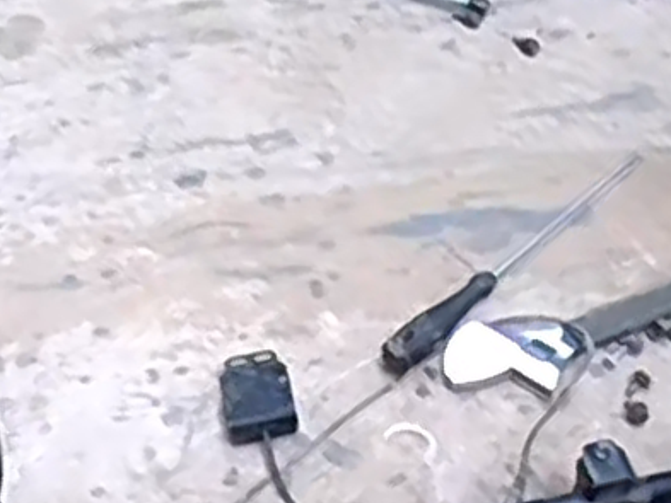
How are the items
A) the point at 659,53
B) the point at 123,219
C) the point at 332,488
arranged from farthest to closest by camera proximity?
the point at 659,53
the point at 123,219
the point at 332,488

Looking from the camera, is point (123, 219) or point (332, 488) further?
point (123, 219)

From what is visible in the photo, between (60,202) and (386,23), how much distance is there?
1.201 ft

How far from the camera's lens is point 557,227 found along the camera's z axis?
0.891 metres

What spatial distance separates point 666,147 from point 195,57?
44.5cm

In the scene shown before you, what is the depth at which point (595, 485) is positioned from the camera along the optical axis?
2.076 ft

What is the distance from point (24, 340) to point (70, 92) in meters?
0.296

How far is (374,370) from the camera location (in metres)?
0.791

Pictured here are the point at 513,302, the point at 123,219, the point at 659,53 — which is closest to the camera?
the point at 513,302

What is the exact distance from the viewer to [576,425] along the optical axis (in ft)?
2.451

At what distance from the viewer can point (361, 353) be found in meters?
0.805

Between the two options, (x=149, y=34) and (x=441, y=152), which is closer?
(x=441, y=152)

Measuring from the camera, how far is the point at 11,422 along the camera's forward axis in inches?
30.91

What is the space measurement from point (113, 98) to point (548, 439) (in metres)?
0.534

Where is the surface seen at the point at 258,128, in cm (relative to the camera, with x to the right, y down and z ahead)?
(-6.9, -11.0, 99.5)

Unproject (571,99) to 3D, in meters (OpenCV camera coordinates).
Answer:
(0.206, -0.133, 0.979)

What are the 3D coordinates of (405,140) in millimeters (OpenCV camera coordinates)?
(60, -96, 961)

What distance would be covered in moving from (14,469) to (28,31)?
0.529 meters

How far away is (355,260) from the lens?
2.863 feet

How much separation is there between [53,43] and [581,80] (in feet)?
1.680

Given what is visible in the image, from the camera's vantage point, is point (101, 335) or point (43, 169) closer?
point (101, 335)

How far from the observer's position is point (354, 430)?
757 mm

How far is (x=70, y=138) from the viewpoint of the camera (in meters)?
1.000
